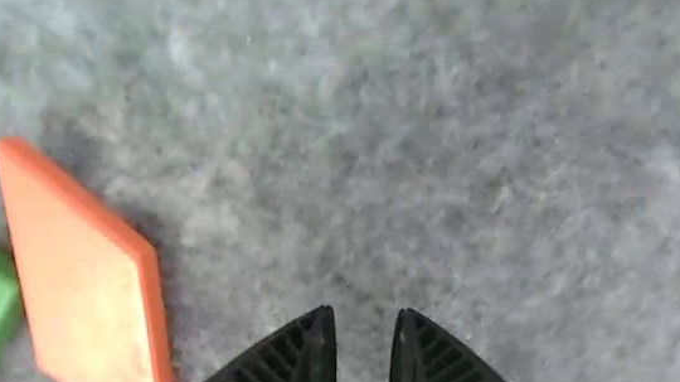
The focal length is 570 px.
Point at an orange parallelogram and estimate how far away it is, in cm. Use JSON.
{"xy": [86, 281], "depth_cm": 11.4}
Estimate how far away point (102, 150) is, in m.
0.118
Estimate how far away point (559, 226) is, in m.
0.123
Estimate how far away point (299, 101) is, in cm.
11.6
